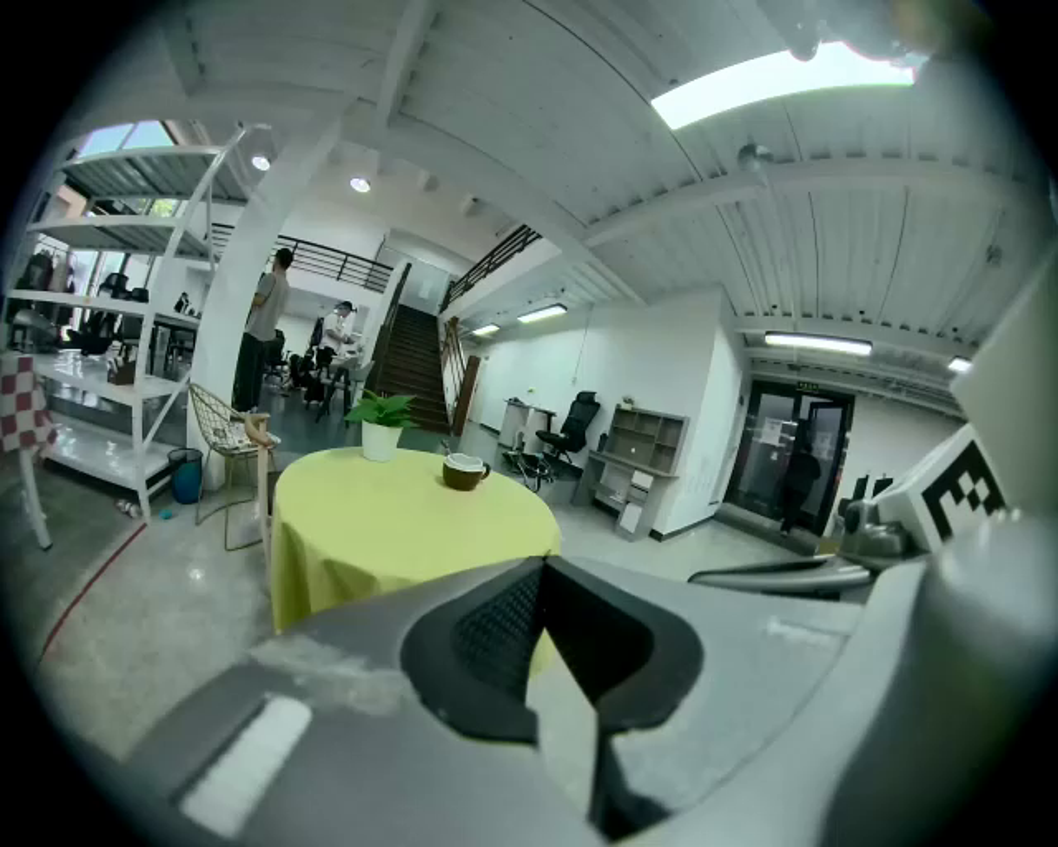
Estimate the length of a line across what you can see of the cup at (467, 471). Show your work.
True span ≈ 10.1 cm
Edges: (443, 471), (486, 471)
Apparent span = 486 − 443 = 43 px
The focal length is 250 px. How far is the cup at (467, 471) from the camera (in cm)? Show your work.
Distance from the camera = focal length × true span ÷ apparent span = 250 × 10.1 ÷ 43 = 58.7 cm
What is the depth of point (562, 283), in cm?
305.7
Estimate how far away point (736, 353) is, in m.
2.578
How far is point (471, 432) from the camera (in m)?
3.967
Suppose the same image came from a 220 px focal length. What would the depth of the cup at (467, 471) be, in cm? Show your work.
Distance from the camera = focal length × true span ÷ apparent span = 220 × 10.1 ÷ 43 = 51.7 cm
